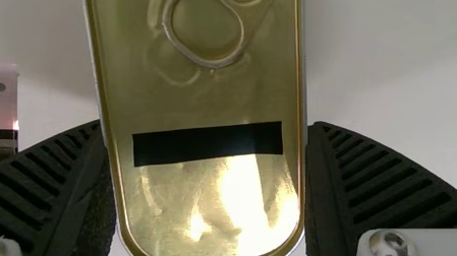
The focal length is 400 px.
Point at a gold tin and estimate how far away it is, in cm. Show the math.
Location: (194, 1)
Endpoints: (100, 103), (303, 90)
Apparent span = √((303 − 100)² + (103 − 90)²) = 203 px
Actual span ≈ 5.7 cm
Depth = focal length × actual span / apparent span = 400 × 5.7 / 203 = 11.2 cm
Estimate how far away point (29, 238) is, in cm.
7.7
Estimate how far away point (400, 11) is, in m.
0.150
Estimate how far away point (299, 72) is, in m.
0.111
